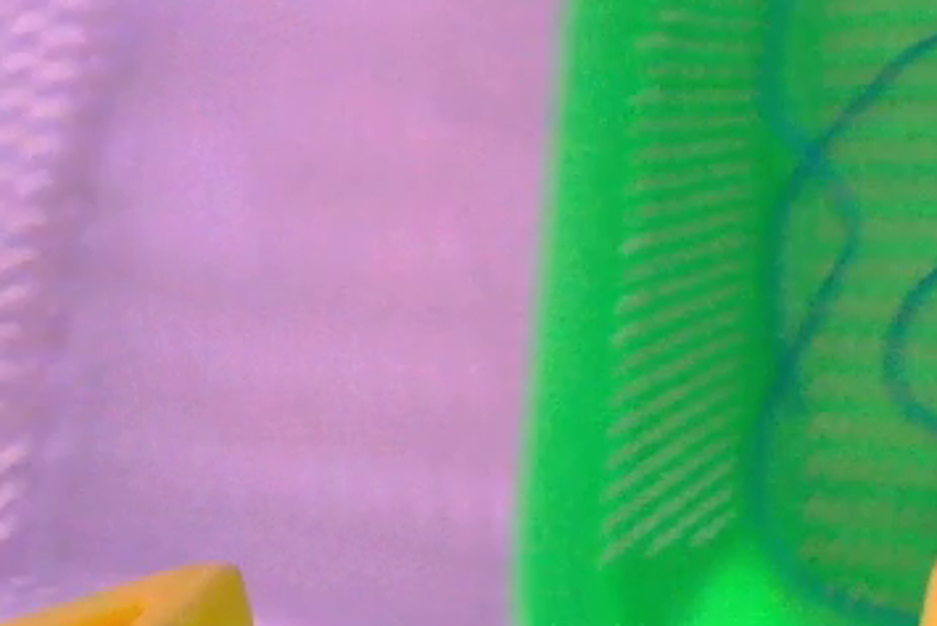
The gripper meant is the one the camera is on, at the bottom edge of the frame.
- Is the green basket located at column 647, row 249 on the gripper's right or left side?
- right
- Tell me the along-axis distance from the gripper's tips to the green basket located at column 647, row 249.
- 15.6 cm
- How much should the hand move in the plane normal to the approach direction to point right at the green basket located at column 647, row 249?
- 1.7 cm to the right, 4.4 cm down
